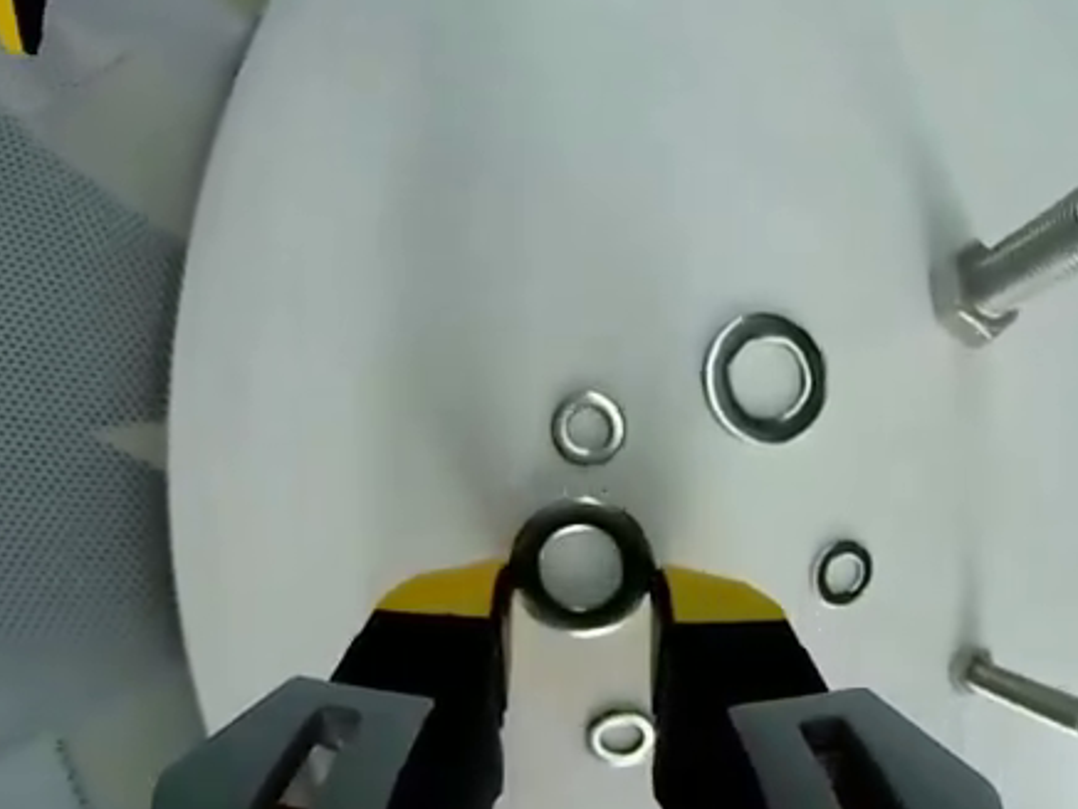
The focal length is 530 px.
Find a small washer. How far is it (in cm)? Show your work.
Location: (584, 404)
Edges: (588, 389), (588, 463)
Apparent size = 463 - 389 = 74 px
Actual size ≈ 1.9 cm
Distance = focal length · actual size / apparent size = 530 · 1.9 / 74 = 13.6 cm
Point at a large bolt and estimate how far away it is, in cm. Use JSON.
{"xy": [980, 288], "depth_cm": 11.4}
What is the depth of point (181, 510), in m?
0.131
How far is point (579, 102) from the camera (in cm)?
15.4
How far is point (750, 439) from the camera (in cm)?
12.6
